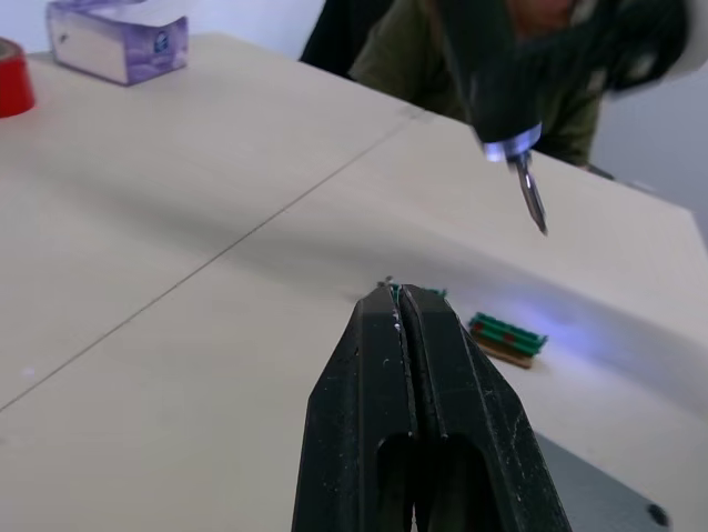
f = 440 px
* **the surface at 292,230 depth estimate:** 34.7 centimetres.
* **the surface at 352,157 depth estimate:** 47.0 centimetres.
* **the surface at 98,52 depth estimate:** 49.6 centimetres.
* **the surface at 294,190 depth estimate:** 39.8 centimetres.
* **the surface at 368,344 depth estimate:** 6.8 centimetres.
* **the surface at 145,41 depth estimate:** 50.1 centimetres.
* **the surface at 337,300 distance from lens:** 29.2 centimetres.
